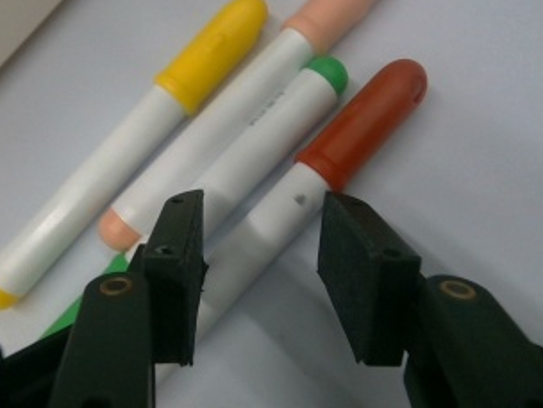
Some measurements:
The yellow cap seen at (213, 54): how long? I need it in centimetres. Answer: 4.5cm.
How wide is the yellow cap seen at (213, 54), so I know how far to open the claw? I need it in centimetres. Answer: 1.5cm.
Would the red-orange cap seen at (347, 144) make it through a 3cm-wide passage? Answer: Yes.
